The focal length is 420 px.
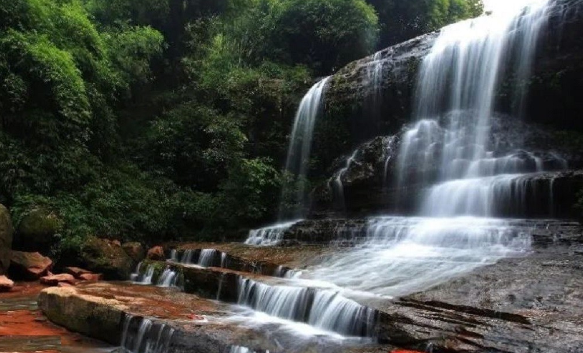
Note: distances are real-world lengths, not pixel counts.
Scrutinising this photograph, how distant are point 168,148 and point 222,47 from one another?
6.05 m

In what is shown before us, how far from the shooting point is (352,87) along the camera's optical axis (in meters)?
14.5

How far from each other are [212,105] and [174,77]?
360 centimetres

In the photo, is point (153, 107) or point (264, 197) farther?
point (153, 107)

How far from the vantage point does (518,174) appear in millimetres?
9904

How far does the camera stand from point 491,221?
28.0 ft

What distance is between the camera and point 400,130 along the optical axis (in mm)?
13438

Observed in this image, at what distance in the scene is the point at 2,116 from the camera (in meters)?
10.5

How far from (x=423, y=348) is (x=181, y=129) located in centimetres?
1227

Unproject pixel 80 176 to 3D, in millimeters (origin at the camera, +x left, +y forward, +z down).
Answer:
(5762, 11598, -7)

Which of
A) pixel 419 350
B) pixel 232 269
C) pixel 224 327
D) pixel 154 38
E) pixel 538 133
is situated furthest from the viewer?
pixel 154 38

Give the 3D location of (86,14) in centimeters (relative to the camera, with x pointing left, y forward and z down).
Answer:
(722, 1500, -573)

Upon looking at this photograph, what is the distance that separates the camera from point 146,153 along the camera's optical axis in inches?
585

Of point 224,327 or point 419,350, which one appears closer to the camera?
point 419,350

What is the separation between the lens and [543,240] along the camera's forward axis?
6987 mm

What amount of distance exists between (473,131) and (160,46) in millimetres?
12361

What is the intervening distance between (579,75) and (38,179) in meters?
13.8

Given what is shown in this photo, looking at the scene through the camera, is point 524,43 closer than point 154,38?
Yes

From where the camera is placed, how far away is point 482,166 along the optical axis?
425 inches

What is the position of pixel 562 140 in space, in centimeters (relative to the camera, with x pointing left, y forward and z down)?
(-678, 1060, -89)

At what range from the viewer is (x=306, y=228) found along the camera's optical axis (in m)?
10.4

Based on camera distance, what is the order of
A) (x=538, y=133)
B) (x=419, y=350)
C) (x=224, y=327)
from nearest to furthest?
(x=419, y=350) → (x=224, y=327) → (x=538, y=133)

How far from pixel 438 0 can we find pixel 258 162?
13.8 metres
